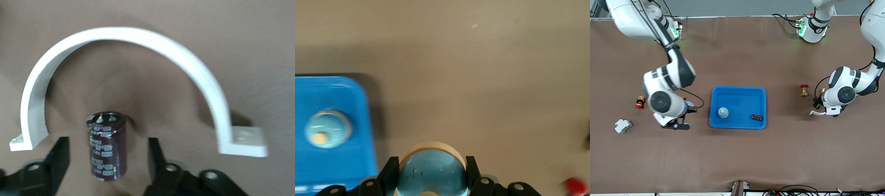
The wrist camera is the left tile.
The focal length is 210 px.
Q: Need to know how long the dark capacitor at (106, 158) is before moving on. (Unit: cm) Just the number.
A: 5.0
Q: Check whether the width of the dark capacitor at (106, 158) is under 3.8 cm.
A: Yes.
